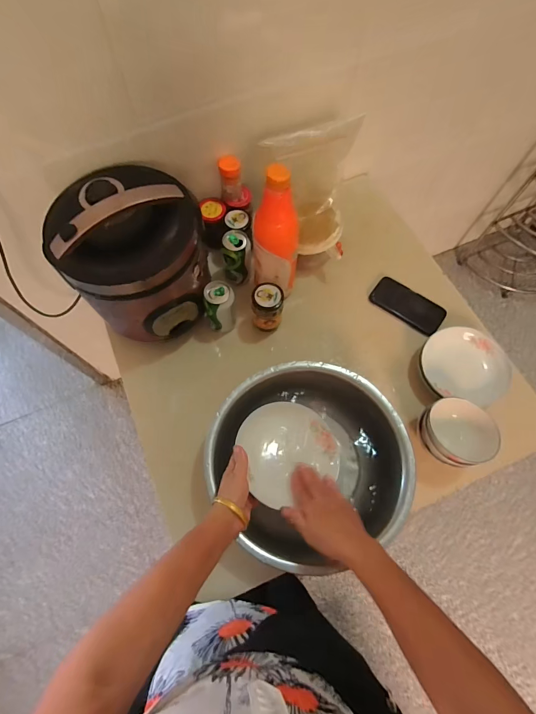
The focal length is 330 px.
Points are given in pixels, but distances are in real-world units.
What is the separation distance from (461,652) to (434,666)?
0.030 meters

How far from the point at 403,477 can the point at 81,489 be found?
1.079m

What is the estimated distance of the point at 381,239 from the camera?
80.9 cm

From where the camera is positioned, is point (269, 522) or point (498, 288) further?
point (498, 288)

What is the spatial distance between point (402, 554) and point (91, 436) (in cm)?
117.9

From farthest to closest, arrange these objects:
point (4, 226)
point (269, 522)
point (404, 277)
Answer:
point (404, 277), point (4, 226), point (269, 522)

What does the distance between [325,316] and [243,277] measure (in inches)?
8.47

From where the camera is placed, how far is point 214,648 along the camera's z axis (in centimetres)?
35.7

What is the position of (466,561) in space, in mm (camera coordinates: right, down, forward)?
(640, 667, 1041)

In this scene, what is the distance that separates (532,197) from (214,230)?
1432 mm

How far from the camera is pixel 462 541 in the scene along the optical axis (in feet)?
3.489

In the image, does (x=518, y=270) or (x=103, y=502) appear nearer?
(x=103, y=502)

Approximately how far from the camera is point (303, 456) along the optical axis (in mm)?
555

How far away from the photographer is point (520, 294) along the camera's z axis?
1436 mm

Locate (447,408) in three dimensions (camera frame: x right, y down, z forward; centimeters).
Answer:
(32.5, 9.7, 60.5)

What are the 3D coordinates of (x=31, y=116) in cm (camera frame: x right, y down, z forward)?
(-39.7, -40.0, 55.9)

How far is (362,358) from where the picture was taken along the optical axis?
76.2 centimetres

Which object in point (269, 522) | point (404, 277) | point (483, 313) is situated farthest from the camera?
point (483, 313)

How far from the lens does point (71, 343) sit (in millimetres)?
1006

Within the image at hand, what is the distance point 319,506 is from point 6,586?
3.776 ft

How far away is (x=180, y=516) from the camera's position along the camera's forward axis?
579 mm

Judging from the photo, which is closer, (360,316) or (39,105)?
(39,105)

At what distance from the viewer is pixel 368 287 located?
78.4 cm
